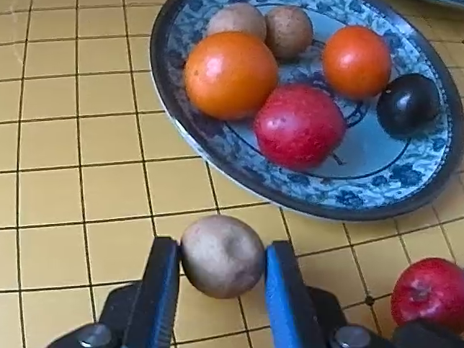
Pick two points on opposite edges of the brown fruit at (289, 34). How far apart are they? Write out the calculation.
Real span ≈ 2.4 cm
Opposite edges: (288, 5), (290, 59)
Apparent span = √((290 - 288)² + (59 - 5)²) = 54 px
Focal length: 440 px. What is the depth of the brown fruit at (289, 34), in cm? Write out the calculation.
Depth = focal length × real span / apparent span = 440 × 2.4 / 54 = 19.6 cm
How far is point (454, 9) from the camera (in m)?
0.279
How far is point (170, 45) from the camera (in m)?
0.184
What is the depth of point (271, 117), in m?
0.149
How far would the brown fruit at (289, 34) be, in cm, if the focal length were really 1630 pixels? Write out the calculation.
Depth = focal length × real span / apparent span = 1630 × 2.4 / 54 = 72.4 cm
